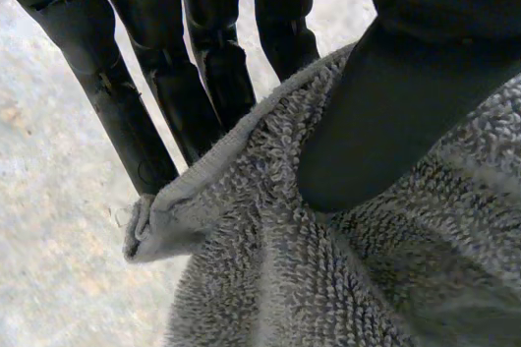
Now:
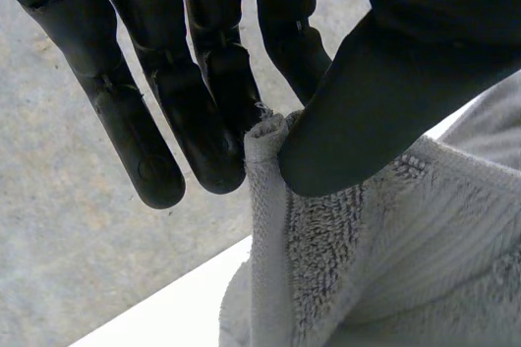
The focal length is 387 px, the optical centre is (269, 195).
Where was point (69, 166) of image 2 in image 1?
[57, 235]
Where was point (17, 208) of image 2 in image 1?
[8, 287]
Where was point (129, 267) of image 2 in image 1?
[133, 327]
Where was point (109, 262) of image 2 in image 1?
[112, 326]
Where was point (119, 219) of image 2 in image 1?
[116, 280]
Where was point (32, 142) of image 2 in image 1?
[15, 215]
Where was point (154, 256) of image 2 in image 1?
[158, 311]
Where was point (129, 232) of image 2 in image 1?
[128, 292]
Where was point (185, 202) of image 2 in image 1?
hidden
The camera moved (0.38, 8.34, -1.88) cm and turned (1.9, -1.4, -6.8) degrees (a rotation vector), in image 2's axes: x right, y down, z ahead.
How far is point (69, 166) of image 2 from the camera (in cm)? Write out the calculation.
In image 1: (57, 235)
Lens distortion: small
With the camera's turn undone = (57, 235) rotated by (-1.9, 1.4, 6.8) degrees = (65, 223)
Disparity in y = 223 - 166 = 57 px
Pixels from centre = 223 - 195 = 28 px
Depth = (focal length · move down - pixels from centre · move ahead) / disparity = (387 · 8.34 - 28 · (-1.88)) / 57 = (3227.58 - (-52.64)) / 57 = 3280.22 / 57 = 57.5 cm
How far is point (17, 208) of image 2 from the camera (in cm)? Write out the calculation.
In image 1: (8, 287)
Lens distortion: small
With the camera's turn undone = (8, 287) rotated by (-1.9, 1.4, 6.8) degrees = (10, 268)
Disparity in y = 268 - 208 = 60 px
Pixels from centre = 268 - 195 = 73 px
Depth = (focal length · move down - pixels from centre · move ahead) / disparity = (387 · 8.34 - 73 · (-1.88)) / 60 = (3227.58 - (-137.24)) / 60 = 3364.82 / 60 = 56.1 cm
